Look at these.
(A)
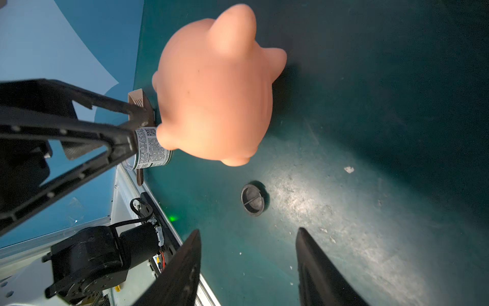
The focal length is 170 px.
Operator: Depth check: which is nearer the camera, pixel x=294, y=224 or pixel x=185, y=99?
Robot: pixel x=185, y=99
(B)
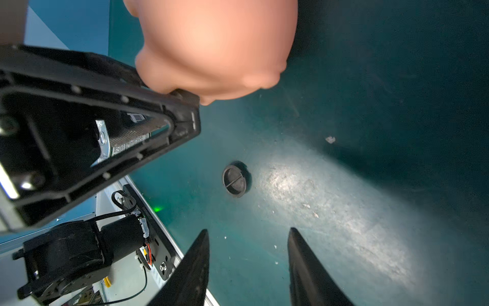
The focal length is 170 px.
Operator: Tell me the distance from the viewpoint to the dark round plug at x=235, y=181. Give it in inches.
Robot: 7.8
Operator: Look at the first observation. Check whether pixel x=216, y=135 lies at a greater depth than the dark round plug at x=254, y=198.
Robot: no
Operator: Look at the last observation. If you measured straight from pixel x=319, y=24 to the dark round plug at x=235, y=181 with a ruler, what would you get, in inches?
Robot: 6.2
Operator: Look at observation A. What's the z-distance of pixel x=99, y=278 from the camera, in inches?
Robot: 9.9
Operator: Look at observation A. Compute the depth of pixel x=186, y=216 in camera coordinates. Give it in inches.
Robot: 12.0
